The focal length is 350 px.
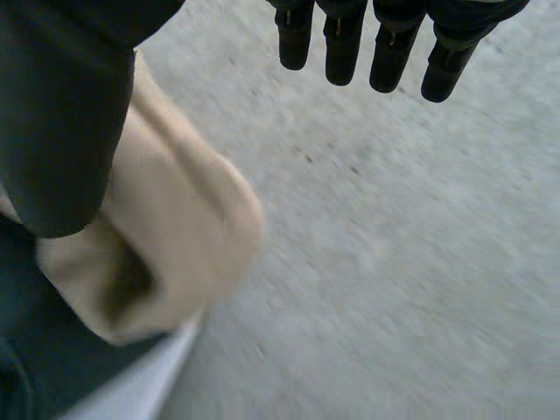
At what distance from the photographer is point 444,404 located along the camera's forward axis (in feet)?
1.935

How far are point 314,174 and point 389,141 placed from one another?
128mm

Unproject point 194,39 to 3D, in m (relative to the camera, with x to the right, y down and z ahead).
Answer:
(-0.126, -0.257, 0.527)

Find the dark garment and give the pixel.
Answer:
(35, 351)

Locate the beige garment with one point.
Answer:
[167,237]

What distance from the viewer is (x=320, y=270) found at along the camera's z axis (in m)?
0.566

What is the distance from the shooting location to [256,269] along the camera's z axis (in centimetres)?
56.6

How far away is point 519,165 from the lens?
1.773ft

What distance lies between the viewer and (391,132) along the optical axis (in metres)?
0.538

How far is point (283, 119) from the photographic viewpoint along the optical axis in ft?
1.768

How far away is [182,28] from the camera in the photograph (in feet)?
1.722

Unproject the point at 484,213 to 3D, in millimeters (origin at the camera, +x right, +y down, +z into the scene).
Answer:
(333, 9, 550)

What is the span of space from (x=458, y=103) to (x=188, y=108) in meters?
0.421

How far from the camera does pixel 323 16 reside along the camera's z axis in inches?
20.51

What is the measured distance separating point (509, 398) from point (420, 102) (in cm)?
52.4

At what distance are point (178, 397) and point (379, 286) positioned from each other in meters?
0.399
